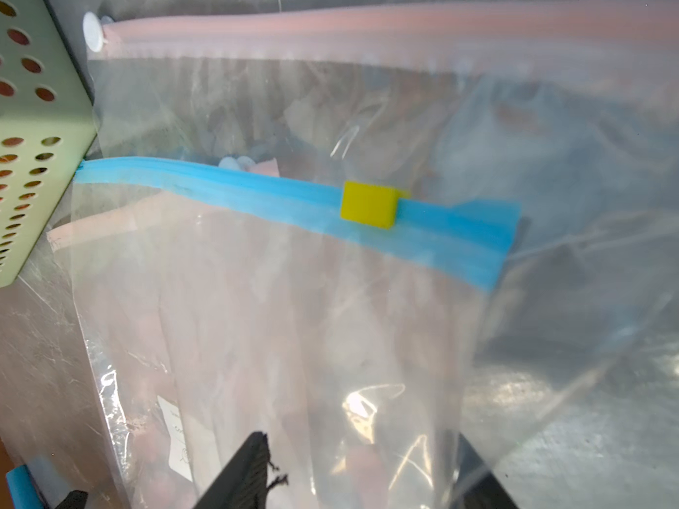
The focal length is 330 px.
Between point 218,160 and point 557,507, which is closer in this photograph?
point 557,507

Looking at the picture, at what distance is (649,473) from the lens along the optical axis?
9.0 cm

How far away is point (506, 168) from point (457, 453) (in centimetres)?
7.3

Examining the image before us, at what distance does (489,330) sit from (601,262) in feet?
0.119

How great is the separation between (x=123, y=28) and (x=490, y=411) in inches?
8.52

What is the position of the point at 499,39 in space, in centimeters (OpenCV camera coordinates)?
(4.2, -5.2, 8.5)

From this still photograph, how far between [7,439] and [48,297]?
0.464 metres

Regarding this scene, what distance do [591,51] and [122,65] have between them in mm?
195

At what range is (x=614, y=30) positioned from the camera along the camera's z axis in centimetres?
7.4

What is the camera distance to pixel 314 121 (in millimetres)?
118

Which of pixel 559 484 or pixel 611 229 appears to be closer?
pixel 611 229

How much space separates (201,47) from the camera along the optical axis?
0.136 meters

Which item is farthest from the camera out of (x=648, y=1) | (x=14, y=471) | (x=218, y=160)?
(x=14, y=471)

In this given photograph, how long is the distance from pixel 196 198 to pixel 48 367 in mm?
347

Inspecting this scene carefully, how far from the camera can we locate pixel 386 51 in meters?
0.100

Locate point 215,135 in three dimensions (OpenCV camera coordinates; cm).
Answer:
(-5.2, -4.7, 14.4)

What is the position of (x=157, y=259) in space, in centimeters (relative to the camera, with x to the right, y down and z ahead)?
(-9.8, 0.3, 18.5)

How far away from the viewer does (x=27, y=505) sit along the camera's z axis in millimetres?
517

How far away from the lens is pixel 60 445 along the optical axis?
411 mm

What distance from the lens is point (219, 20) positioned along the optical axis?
128mm

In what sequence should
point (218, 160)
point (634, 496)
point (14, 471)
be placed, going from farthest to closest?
point (14, 471) → point (218, 160) → point (634, 496)

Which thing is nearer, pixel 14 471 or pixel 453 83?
pixel 453 83

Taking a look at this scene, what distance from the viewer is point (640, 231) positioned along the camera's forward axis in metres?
0.079
